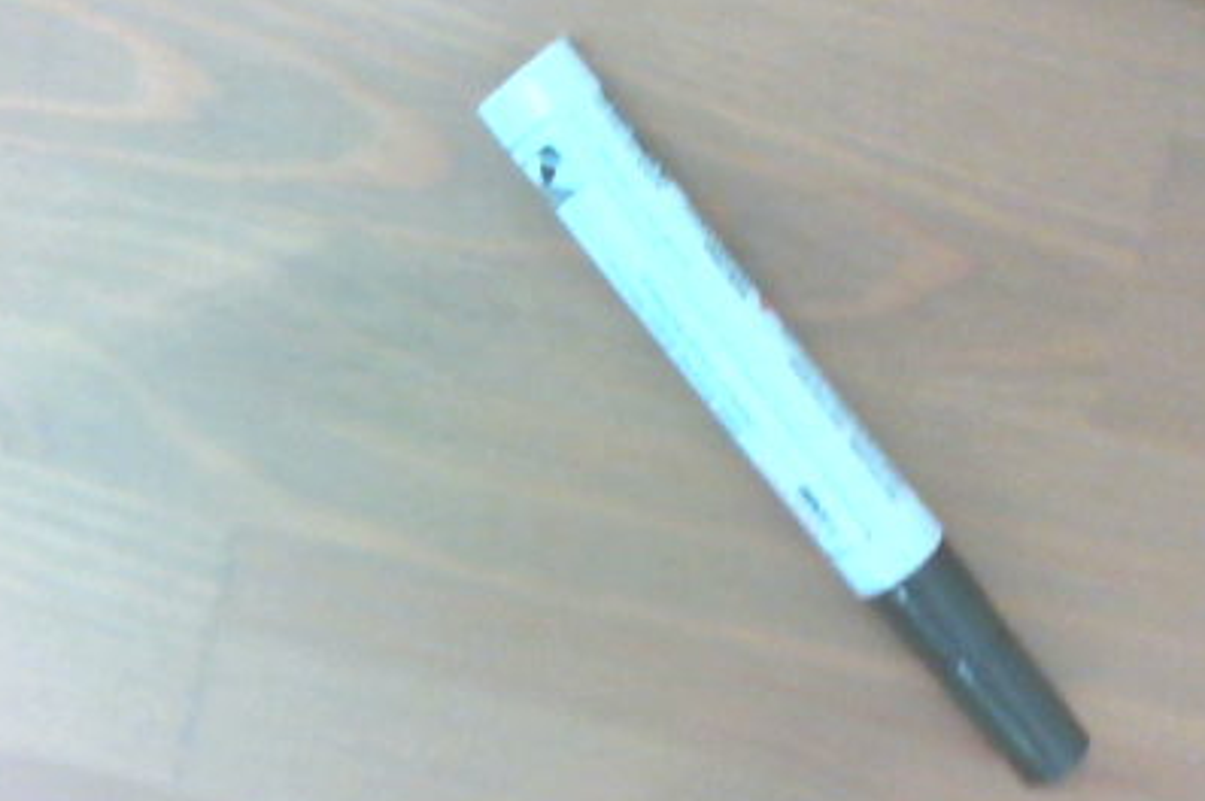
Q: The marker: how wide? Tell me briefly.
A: Best guess: 1.6cm.
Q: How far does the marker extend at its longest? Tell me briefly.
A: Looks like 14.0cm.
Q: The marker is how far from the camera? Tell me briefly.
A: About 27.8cm from the camera.
